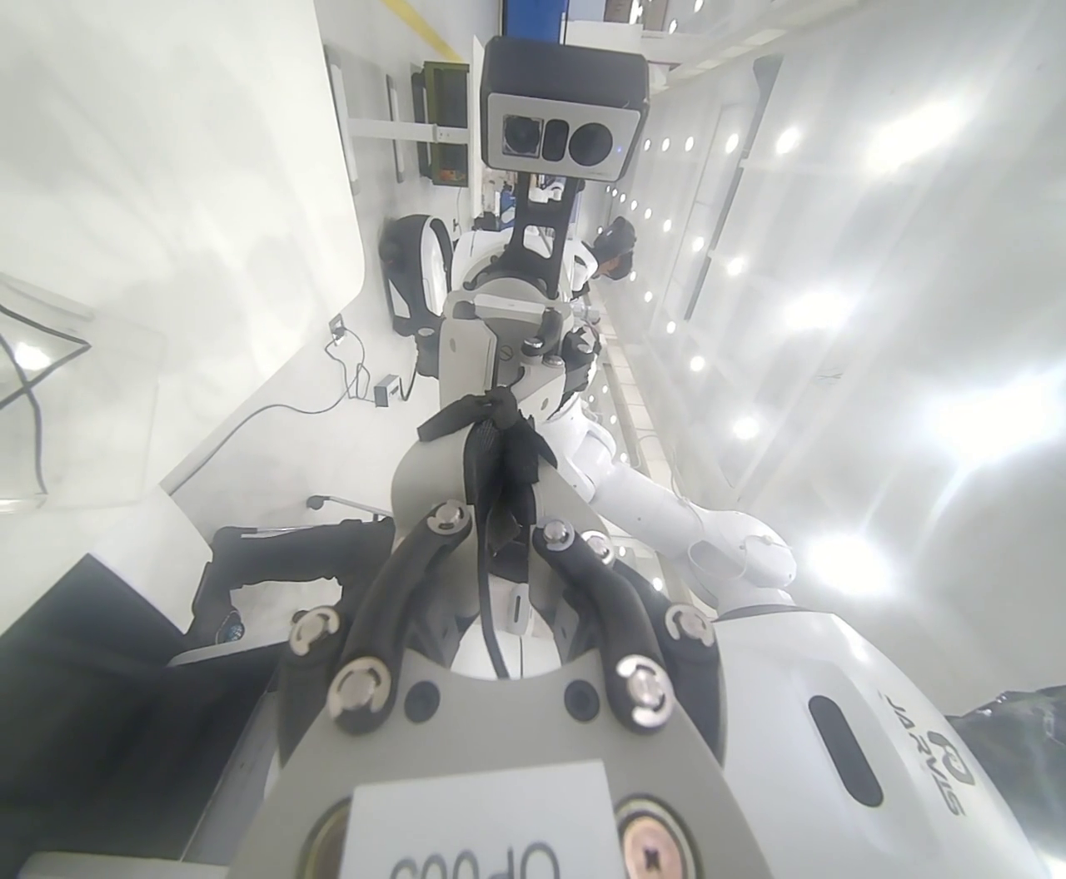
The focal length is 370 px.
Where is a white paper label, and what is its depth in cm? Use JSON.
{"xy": [545, 822], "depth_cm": 4.8}
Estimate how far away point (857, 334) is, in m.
3.64
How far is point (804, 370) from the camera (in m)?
4.11
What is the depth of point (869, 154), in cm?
356.1
